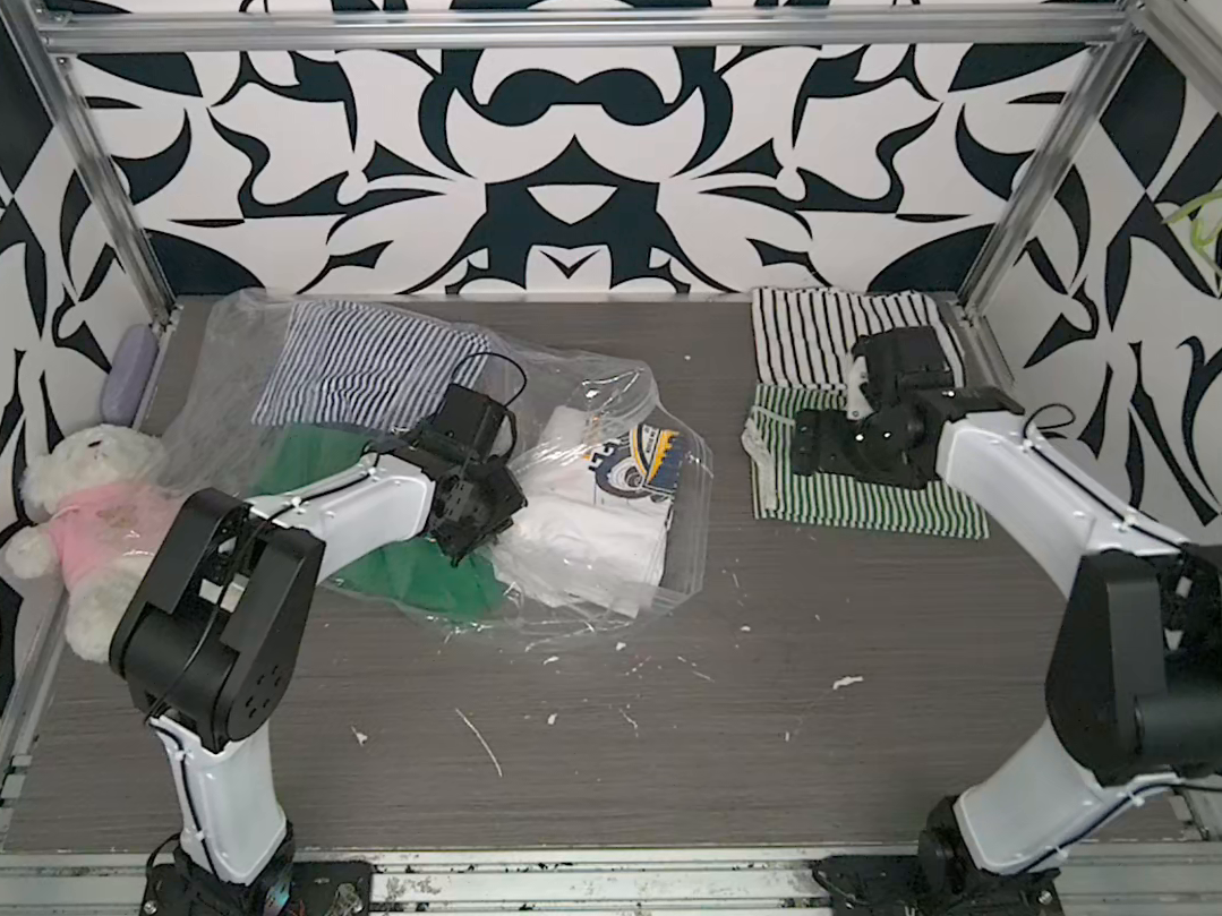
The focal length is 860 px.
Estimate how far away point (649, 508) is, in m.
0.986
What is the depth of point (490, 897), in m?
0.762
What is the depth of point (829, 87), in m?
1.025
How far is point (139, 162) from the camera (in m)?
1.095
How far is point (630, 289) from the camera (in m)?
1.256
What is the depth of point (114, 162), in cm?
108.7
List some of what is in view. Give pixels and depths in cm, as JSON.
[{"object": "clear plastic vacuum bag", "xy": [616, 524], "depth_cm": 97.7}, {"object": "white printed t-shirt", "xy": [595, 522], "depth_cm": 98.2}, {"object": "blue white striped garment", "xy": [334, 362], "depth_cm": 105.7}, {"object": "white teddy bear pink shirt", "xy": [95, 499], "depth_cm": 91.8}]
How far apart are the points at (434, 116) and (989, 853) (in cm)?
91.3
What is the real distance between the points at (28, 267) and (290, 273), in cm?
35.1
